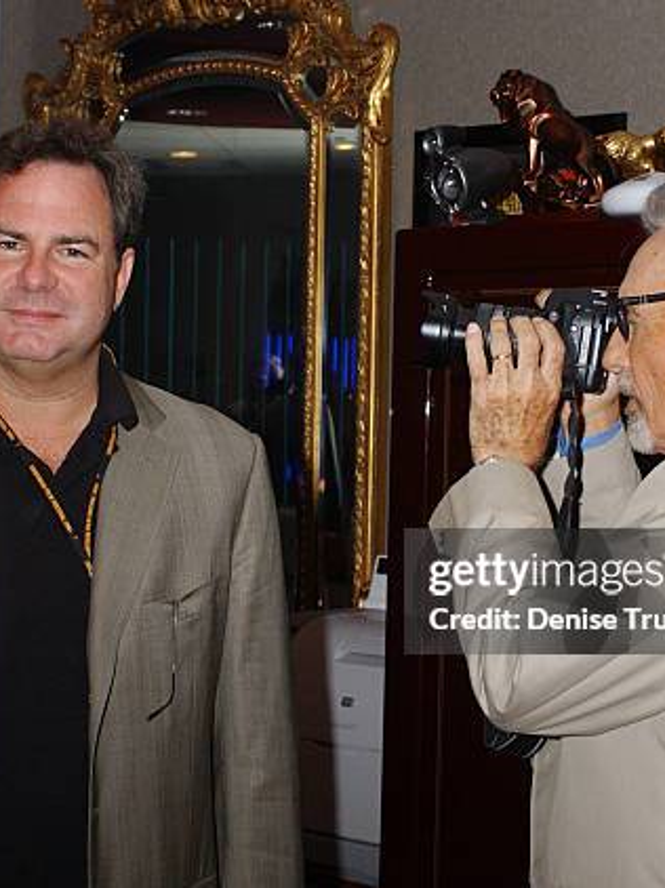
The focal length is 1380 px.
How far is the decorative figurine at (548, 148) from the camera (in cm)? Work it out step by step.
Endpoints: (522, 70), (568, 209)
Actual size ≈ 27.9 cm
Size in pixels = sqrt((568 - 522)^2 + (209 - 70)^2) = 146 px
Distance from the camera = focal length * actual size / size in pixels = 1380 * 27.9 / 146 = 263.7 cm
